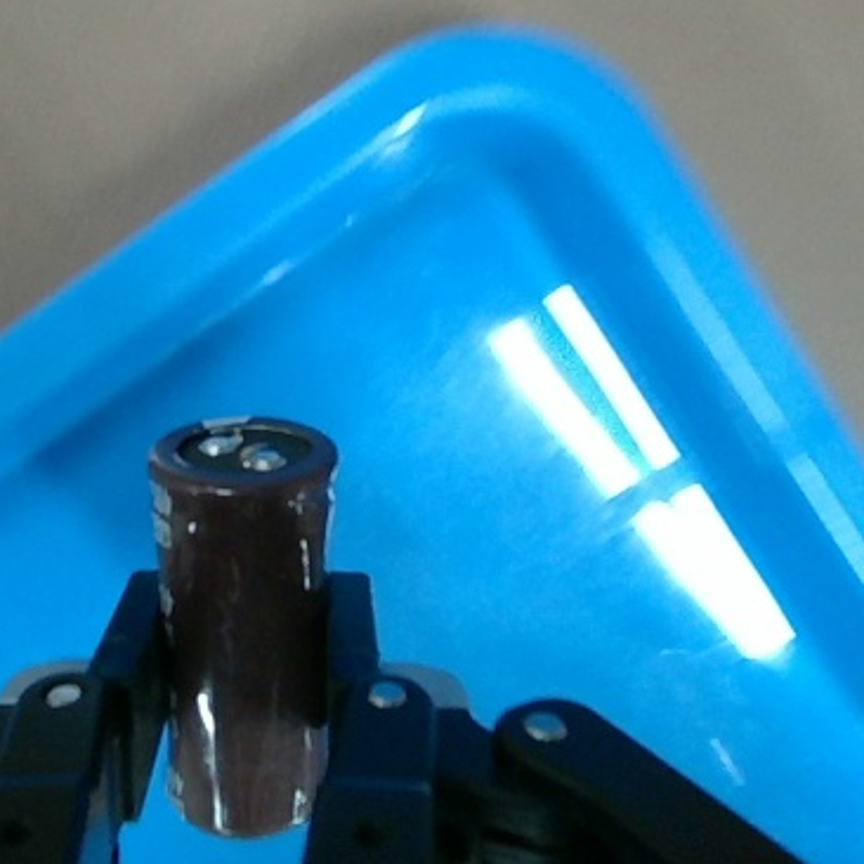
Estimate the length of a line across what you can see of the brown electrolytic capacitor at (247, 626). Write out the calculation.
True span ≈ 2.4 cm
Opposite edges: (166, 626), (322, 626)
Span in pixels = 322 − 166 = 156 px
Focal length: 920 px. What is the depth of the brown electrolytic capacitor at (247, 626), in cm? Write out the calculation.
Distance = focal length × true span ÷ span in pixels = 920 × 2.4 ÷ 156 = 14.2 cm
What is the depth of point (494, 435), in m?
0.202
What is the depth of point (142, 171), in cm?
19.6
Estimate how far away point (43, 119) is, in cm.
19.5
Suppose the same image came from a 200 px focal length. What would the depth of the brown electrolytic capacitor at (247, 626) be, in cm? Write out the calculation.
Distance = focal length × true span ÷ span in pixels = 200 × 2.4 ÷ 156 = 3.1 cm
